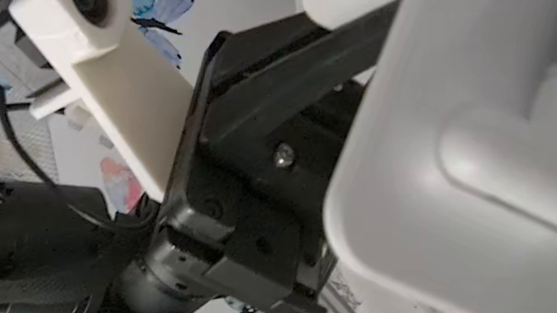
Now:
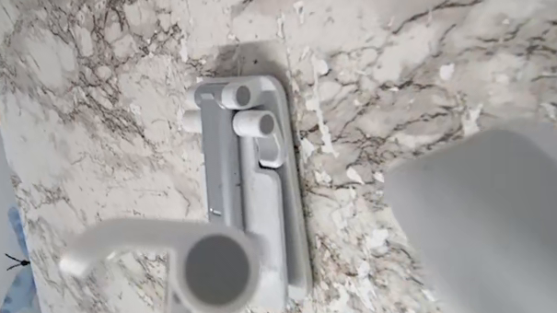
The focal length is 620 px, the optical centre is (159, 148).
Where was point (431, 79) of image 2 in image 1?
out of view
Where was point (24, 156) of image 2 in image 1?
hidden
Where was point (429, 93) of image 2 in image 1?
out of view
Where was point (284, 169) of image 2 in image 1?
out of view
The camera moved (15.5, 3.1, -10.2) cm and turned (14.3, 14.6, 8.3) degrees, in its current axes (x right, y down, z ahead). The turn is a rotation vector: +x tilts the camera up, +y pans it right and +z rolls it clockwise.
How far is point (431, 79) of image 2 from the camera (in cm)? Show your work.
Match in image 1: out of view, so can't triangulate
Estimated depth ≈ 23.5 cm
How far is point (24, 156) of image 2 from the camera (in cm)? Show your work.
Match in image 1: hidden, so can't triangulate
Estimated depth ≈ 68.8 cm
